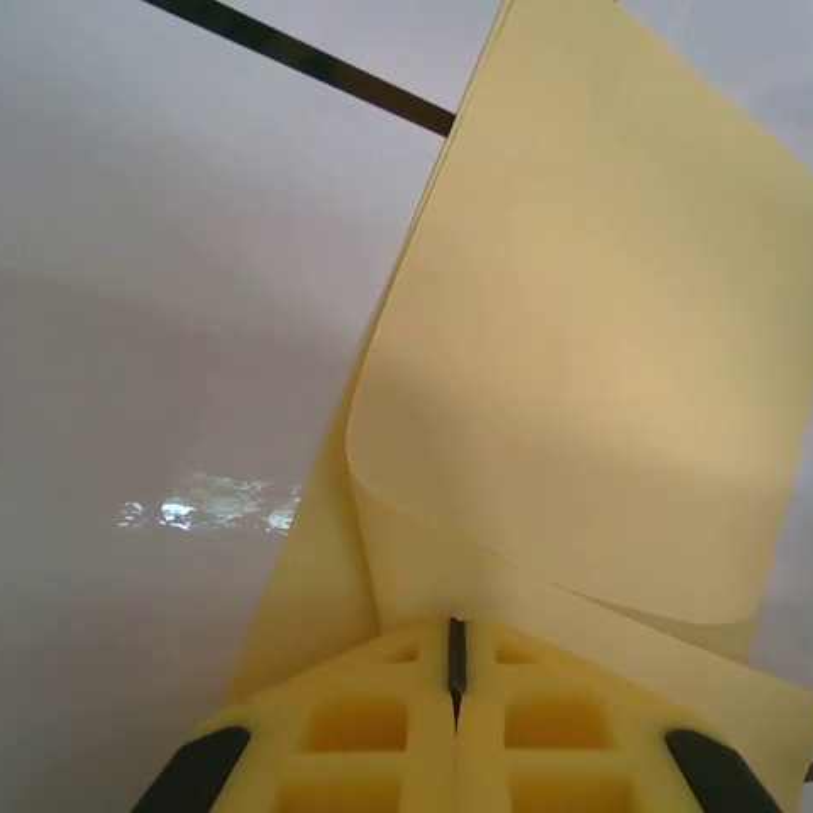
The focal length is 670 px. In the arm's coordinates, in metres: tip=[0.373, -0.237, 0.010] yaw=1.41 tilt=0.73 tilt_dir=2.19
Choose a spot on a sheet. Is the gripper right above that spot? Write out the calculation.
Sheet: at (603, 339)
Spot straight below the gripper: (446, 648)
Gap right in the image ~ 0.030 m
Gap up in the image ~ 0.046 m
Image right, in the arm's axes = (cos(yaw), sin(yaw)) = (cos(1.41), sin(1.41)) = (0.160, 0.987)
Image up, in the arm's axes = (-sin(yaw), cos(yaw)) = (-0.987, 0.160)
Move = gap right * image right + gap up * image up = 0.030 * (0.160, 0.987) + 0.046 * (-0.987, 0.160) = (-0.041, 0.037) m
New position = tip + move = (0.373, -0.237) + (-0.041, 0.037) = (0.332, -0.200) m
Distance to move = sqrt((-0.041)**2 + 0.037**2) = 0.055 m
Lined up (within 0.02 m)? 0.055 >= 0.02, so no
